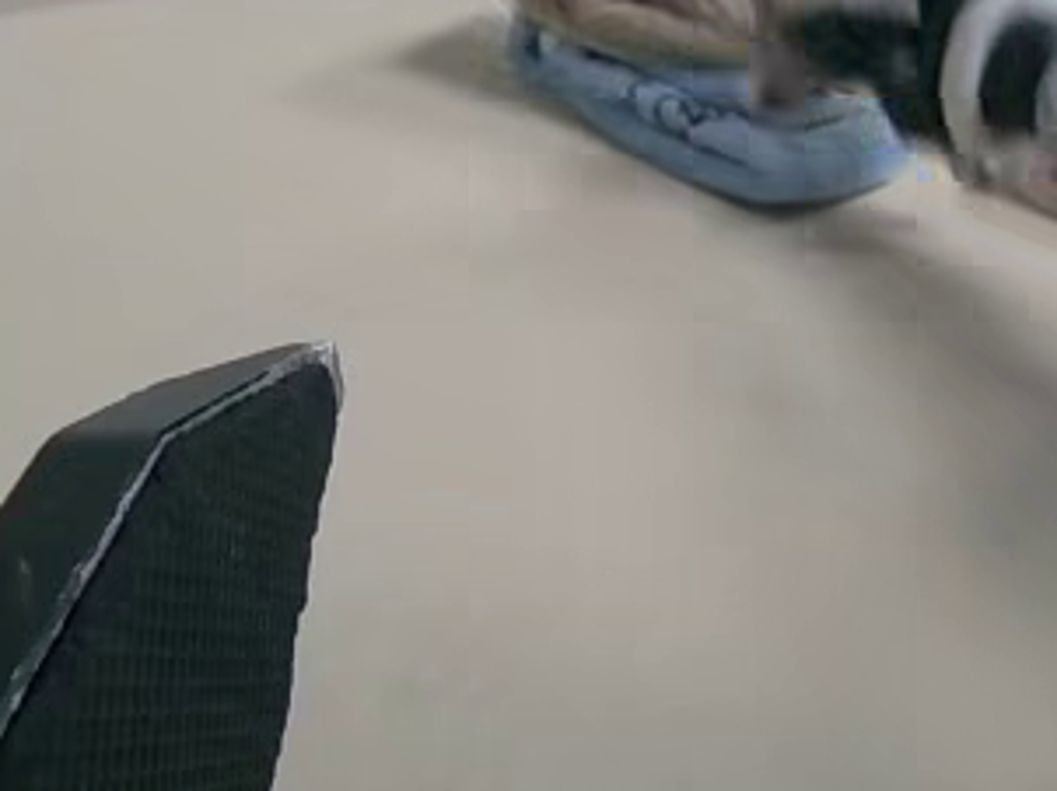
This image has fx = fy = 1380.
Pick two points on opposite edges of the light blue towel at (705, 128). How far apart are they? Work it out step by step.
Real size ≈ 16.7 cm
Edges: (535, 90), (897, 172)
Size in the image = sqrt((897 - 535)^2 + (172 - 90)^2) = 371 px
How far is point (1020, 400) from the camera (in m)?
0.440
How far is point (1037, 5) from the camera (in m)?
0.457
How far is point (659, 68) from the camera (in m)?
0.581
